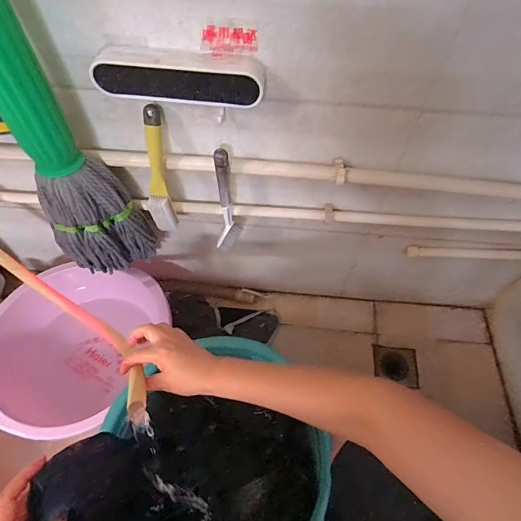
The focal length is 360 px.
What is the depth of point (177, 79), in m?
0.47
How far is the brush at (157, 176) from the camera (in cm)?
61.1
